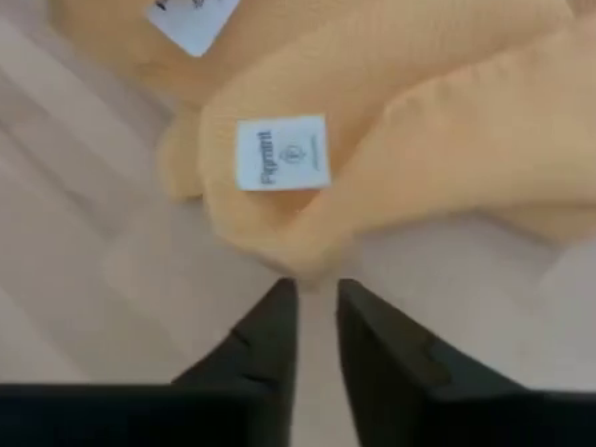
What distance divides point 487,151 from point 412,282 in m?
0.076

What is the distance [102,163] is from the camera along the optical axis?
0.767 feet

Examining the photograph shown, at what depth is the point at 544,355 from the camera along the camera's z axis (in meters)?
0.206

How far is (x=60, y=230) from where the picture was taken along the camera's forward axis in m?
0.234

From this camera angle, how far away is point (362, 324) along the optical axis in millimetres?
82

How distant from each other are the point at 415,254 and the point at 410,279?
0.013 metres

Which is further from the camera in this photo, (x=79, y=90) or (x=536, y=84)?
(x=79, y=90)

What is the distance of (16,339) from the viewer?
0.766 ft

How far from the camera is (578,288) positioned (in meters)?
0.206

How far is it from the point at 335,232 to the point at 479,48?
3.56 inches

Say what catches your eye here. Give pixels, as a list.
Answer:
- white label (283, 154)

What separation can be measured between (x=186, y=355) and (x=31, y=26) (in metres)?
0.210

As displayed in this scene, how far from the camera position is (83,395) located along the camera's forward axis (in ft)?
0.112

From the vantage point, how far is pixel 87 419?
3.5 cm

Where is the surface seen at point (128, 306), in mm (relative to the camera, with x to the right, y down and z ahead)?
(-91, 45, 228)

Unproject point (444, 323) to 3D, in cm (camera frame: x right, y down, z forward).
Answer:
(7.1, 4.8, 21.2)

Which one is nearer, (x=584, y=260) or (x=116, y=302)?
(x=584, y=260)

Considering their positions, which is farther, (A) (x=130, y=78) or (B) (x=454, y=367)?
(A) (x=130, y=78)
